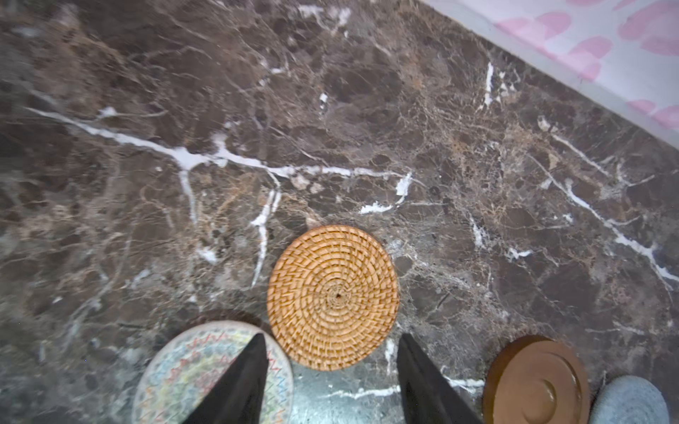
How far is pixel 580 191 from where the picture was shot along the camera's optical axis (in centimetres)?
24.5

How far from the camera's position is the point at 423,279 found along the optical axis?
209 millimetres

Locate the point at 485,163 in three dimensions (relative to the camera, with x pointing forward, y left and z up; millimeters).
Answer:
(224, -146, 43)

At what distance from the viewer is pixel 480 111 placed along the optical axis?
225 millimetres

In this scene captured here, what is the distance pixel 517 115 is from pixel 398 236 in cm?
16.7

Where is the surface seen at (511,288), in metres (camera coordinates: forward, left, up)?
(0.225, -0.171, -0.069)

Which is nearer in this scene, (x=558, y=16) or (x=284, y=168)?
(x=284, y=168)

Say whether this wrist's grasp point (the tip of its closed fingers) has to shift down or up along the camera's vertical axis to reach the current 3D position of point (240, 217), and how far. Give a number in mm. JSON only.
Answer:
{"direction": "up", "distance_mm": 46}

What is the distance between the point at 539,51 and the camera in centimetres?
24.6

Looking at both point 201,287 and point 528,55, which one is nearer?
point 201,287

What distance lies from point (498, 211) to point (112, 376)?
332 mm

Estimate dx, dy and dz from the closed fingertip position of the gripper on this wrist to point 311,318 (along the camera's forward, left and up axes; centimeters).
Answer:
(9.0, 1.6, -2.8)

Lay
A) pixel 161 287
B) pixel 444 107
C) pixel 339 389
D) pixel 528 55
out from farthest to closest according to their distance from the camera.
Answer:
1. pixel 528 55
2. pixel 444 107
3. pixel 339 389
4. pixel 161 287

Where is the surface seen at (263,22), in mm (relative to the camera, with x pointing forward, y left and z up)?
(189, 54, 141)

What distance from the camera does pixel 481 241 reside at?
221 mm

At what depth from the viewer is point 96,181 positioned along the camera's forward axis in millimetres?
164

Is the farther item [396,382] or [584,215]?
[584,215]

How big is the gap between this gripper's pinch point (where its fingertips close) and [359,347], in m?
0.110

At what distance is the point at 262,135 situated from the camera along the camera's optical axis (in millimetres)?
186

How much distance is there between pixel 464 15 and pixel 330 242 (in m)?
0.240

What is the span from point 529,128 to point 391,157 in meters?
0.151

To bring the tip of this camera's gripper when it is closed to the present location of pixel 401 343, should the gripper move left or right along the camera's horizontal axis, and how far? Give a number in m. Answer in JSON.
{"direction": "right", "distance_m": 0.028}

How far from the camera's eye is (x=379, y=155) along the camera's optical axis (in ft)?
0.670

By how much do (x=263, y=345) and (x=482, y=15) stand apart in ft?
1.058

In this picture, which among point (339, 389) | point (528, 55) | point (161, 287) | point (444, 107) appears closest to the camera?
point (161, 287)

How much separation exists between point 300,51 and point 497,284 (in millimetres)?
262

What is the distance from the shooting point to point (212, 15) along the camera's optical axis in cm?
18.2
